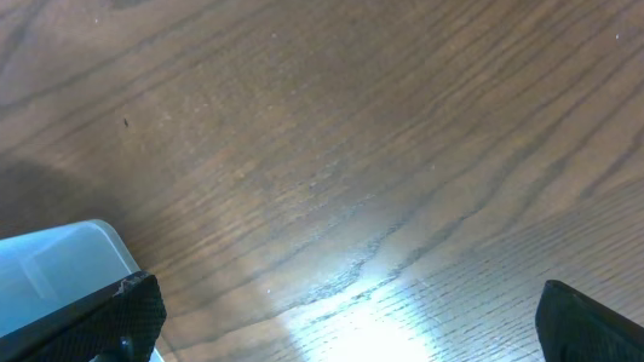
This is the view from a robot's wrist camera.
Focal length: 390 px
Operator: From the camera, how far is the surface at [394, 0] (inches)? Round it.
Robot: 9 in.
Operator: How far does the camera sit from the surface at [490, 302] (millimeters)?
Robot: 252 mm.
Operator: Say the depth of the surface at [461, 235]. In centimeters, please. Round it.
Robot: 25 cm.
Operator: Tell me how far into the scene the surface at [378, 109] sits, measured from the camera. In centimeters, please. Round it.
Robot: 24 cm.
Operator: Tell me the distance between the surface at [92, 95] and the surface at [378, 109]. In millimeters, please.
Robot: 197 mm.
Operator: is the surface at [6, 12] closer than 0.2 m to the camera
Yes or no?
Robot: No.
